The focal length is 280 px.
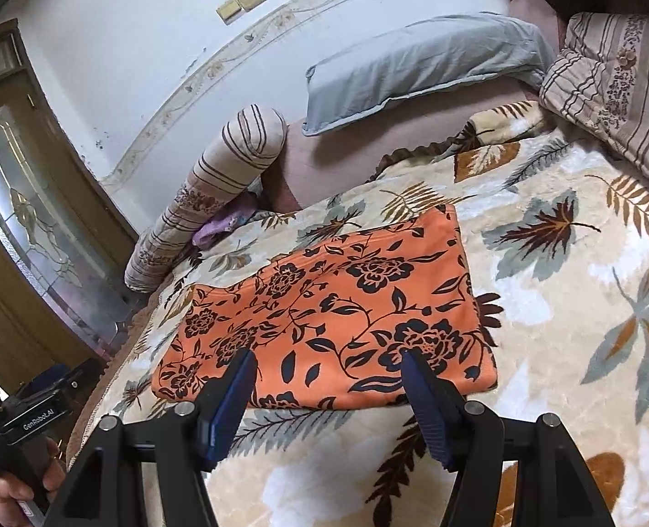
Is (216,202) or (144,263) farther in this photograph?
(144,263)

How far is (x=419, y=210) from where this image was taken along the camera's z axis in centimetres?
43.7

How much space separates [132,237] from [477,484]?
60.07 inches

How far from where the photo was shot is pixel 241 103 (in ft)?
2.809

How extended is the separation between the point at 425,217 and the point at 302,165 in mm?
404

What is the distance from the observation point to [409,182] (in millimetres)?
519

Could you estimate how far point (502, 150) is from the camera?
43.0cm

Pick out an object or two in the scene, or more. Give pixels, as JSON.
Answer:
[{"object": "leaf-patterned blanket", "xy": [573, 303]}]

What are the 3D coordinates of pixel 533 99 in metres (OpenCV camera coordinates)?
(0.470, -0.382, 0.422)

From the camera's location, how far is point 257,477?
0.688ft

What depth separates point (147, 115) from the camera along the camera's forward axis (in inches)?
35.69

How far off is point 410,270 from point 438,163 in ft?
0.989

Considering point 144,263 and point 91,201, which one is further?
point 91,201

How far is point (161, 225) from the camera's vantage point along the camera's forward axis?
2.235 feet

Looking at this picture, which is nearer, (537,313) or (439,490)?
(439,490)

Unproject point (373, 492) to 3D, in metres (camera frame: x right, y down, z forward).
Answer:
(0.037, 0.173, 0.158)

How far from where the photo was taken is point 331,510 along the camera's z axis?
0.158 metres

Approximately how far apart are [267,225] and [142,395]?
50.5 cm
